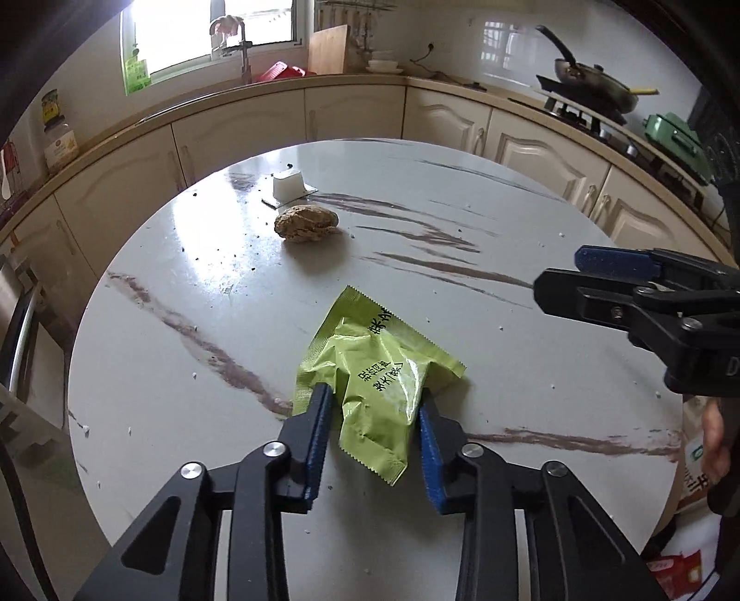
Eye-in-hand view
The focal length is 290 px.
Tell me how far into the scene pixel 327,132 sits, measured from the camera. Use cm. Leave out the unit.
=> 82.9
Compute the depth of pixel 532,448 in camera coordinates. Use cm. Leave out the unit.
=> 12.0
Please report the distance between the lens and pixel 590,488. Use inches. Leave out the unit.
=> 4.0
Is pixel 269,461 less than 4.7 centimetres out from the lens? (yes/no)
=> No
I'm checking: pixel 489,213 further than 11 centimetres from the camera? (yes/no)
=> Yes
